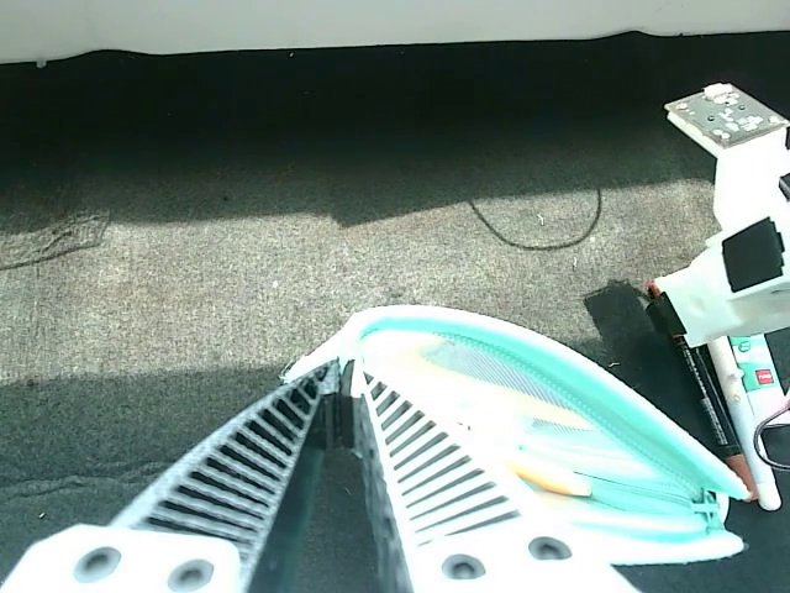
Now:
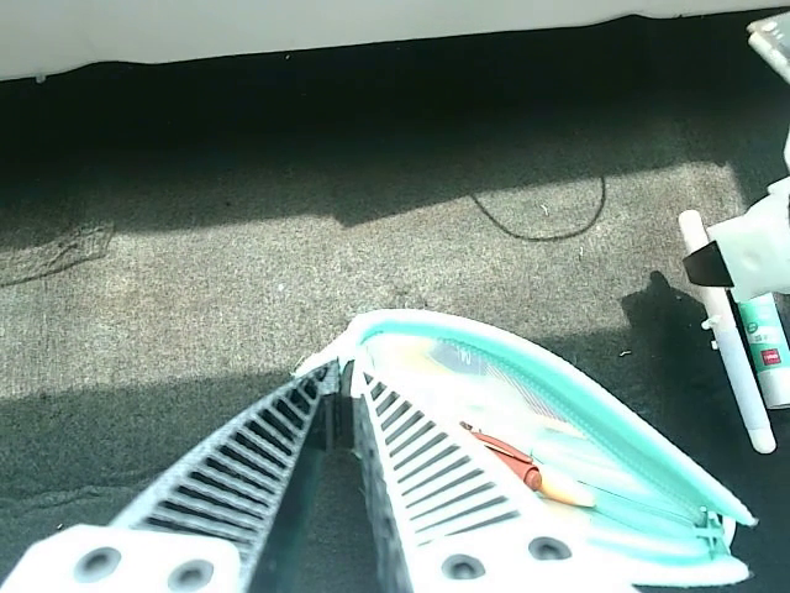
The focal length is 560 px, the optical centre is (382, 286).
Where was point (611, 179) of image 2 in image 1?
[607, 192]
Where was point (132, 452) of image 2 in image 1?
[119, 443]
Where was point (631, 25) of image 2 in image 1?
[632, 41]
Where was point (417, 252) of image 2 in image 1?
[413, 255]
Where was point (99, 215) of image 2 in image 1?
[95, 203]
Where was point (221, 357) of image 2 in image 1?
[212, 352]
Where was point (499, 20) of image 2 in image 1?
[503, 29]
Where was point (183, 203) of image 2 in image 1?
[180, 195]
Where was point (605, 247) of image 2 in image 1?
[598, 259]
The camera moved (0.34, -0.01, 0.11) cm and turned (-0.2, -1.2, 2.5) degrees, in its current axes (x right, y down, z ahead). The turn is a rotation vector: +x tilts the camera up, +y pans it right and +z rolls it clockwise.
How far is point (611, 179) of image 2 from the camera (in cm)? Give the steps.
Match in image 1: (607, 192)
Lens distortion: small
Corrected for the turn = (607, 192) rotated by (0.2, 1.2, -2.5) degrees = (616, 179)
Disparity in x = 616 − 611 = 5 px, too small to triangulate
Estimated depth ≈ 31.5 cm
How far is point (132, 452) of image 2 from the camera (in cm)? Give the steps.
Match in image 1: (119, 443)
Lens distortion: small
Corrected for the turn = (119, 443) rotated by (0.2, 1.2, -2.5) degrees = (140, 450)
Disparity in x = 140 − 132 = 8 px, too small to triangulate
Estimated depth ≈ 27.6 cm
